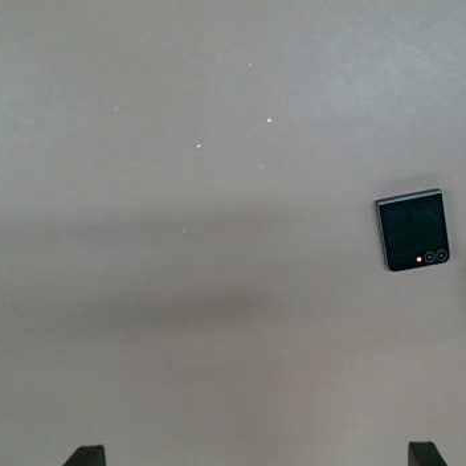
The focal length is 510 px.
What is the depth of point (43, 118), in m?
0.567
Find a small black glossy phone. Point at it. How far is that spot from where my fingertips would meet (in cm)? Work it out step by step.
Where the fingertips would meet: at (258, 453), depth ≈ 16.4 cm
Small black glossy phone: at (413, 228), depth ≈ 57.5 cm
Forward = object depth - fingertip depth = 57.5 - 16.4 = 41.1 cm
Right of the fingertips ≈ 14.7 cm
Down from the fingertips ≈ -10.3 cm
Distance = √(forward² + right² + down²) = √(41.1² + 14.7² + (-10.3)²) = 44.8 cm
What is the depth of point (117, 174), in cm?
58.0
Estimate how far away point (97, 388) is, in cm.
64.8
